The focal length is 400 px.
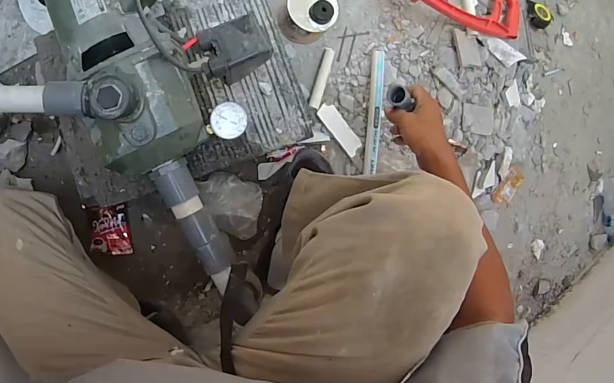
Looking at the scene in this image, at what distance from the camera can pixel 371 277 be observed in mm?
317

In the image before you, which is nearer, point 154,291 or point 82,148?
point 82,148

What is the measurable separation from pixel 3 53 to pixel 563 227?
1.46m

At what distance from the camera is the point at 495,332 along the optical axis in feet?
1.13

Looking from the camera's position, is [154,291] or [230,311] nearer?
[230,311]

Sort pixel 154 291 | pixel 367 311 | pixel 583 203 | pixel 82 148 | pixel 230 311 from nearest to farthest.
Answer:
pixel 367 311
pixel 230 311
pixel 82 148
pixel 154 291
pixel 583 203

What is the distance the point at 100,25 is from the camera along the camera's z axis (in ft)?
1.36

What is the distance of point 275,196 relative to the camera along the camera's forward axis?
0.76 metres

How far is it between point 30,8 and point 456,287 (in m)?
0.82

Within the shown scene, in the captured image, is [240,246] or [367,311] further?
[240,246]

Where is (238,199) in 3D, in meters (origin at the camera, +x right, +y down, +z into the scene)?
(-0.127, 0.016, 0.731)

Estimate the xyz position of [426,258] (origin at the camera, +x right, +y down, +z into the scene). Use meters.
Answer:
(0.093, 0.054, 0.297)

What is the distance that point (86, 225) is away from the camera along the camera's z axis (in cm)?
67.5

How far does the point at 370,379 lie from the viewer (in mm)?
338

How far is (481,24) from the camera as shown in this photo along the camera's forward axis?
0.72 meters

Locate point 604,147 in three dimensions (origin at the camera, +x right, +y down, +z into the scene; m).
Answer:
(0.937, -0.078, 0.966)

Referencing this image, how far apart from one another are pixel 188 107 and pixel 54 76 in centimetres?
30.0

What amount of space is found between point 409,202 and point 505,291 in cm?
20.7

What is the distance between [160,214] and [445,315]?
0.58 m

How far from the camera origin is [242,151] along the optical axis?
648 millimetres

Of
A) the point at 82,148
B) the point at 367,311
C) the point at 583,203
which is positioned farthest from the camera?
the point at 583,203

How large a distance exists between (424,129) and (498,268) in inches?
8.50

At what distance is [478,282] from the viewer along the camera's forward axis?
397 millimetres
